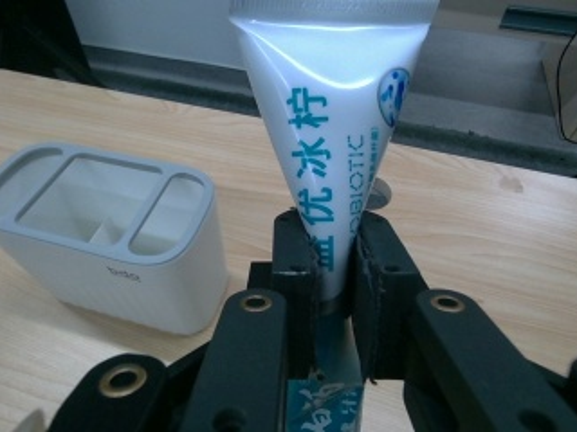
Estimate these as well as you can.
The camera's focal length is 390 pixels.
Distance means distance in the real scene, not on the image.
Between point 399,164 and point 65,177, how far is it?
approx. 321 mm
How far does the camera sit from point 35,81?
approx. 528 mm
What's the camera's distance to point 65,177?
approx. 274 mm
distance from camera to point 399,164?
approx. 431 mm
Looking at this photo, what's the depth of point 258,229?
approx. 371 mm
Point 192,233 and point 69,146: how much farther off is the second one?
approx. 48 mm
